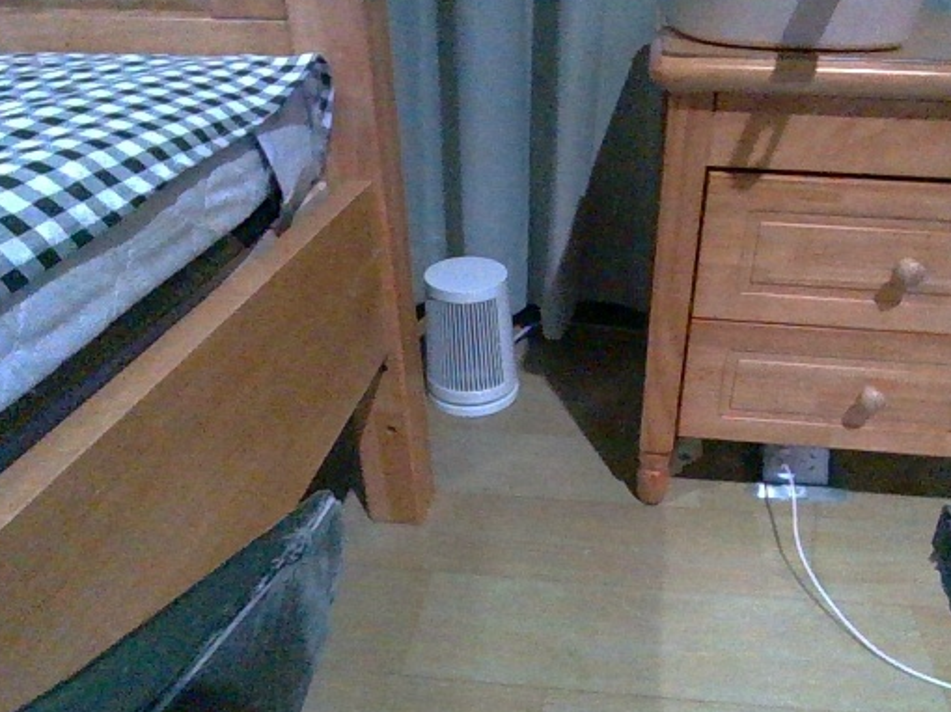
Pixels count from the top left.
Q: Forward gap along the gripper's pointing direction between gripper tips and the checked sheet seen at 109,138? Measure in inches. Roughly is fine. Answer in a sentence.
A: In the pointing direction, the distance still to close between the jaws and the checked sheet seen at 109,138 is 11 inches.
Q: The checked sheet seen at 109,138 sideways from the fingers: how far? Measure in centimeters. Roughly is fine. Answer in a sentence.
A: The lateral shift required before the jaws line up with the checked sheet seen at 109,138 is 23 centimeters left.
